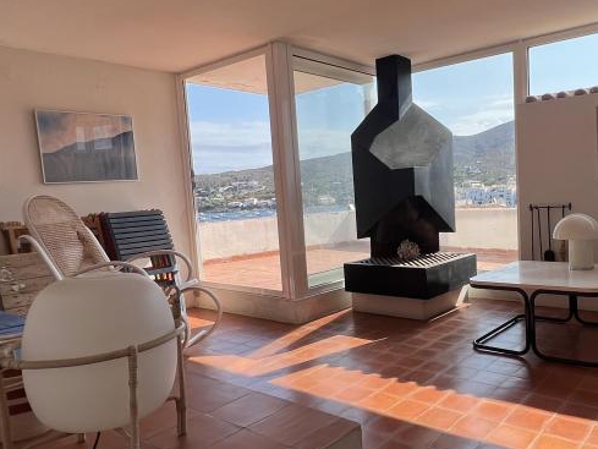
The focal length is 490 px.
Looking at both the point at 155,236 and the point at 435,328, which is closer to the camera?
the point at 435,328

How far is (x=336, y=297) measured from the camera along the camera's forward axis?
4.56m

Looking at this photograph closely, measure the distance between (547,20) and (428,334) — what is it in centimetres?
260

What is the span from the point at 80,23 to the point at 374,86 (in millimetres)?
2645

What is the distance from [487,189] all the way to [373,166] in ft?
4.70

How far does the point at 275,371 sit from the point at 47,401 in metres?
2.38

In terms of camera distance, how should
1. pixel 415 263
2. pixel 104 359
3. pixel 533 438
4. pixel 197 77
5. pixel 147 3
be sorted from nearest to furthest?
pixel 104 359, pixel 533 438, pixel 147 3, pixel 415 263, pixel 197 77

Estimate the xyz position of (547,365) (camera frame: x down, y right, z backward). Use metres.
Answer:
(0.86, 1.51, -2.69)

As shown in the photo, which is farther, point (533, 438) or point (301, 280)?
point (301, 280)

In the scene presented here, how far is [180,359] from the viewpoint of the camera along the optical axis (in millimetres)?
1119

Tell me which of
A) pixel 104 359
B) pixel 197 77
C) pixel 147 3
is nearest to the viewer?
pixel 104 359

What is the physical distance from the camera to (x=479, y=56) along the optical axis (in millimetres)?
4316

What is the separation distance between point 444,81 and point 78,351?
458 centimetres

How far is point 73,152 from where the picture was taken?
14.9ft

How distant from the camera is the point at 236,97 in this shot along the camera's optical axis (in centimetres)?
504

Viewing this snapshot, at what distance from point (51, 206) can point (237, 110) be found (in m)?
3.03

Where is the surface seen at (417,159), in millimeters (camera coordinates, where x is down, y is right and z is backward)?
(-566, 1076, -4171)

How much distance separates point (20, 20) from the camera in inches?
143

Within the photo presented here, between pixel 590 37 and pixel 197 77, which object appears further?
pixel 197 77

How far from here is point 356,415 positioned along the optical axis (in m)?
2.38

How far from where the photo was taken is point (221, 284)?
4979mm

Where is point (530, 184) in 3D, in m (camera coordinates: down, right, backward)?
(-0.35, 2.05, -3.96)

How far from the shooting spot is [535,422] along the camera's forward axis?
206cm
